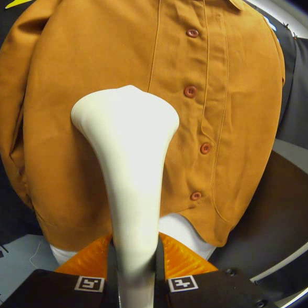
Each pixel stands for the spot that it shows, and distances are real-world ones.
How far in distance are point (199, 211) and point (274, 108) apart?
0.723 ft

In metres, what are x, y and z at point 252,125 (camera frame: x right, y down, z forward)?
(0.142, -0.049, 0.215)

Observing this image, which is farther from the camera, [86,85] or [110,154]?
[86,85]

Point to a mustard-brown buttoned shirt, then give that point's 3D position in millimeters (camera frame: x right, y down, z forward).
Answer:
(92,77), at (-58, -88, 146)

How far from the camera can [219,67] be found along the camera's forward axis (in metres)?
0.177

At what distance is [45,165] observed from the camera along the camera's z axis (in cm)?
15.8

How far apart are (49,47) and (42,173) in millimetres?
157

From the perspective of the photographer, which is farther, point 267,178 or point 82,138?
point 267,178

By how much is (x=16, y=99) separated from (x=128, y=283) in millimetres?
235

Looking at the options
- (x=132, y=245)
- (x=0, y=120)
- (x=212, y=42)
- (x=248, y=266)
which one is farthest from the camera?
(x=248, y=266)

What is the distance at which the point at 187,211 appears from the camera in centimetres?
23.7

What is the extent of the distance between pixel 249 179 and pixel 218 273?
20.9cm

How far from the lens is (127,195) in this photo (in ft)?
0.352

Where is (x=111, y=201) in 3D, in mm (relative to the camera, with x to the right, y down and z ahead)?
(-29, 37, 111)

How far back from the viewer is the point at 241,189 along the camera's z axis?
241 millimetres

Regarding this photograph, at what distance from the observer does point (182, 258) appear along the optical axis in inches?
3.60

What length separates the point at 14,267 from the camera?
1.421ft

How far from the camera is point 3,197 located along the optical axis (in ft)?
1.484

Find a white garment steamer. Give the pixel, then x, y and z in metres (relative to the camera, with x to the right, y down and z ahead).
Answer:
(128, 177), at (-0.016, 0.017, 0.109)
